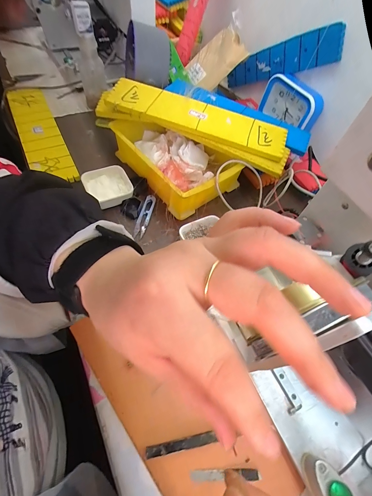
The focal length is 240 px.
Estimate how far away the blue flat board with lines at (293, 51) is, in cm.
58.5
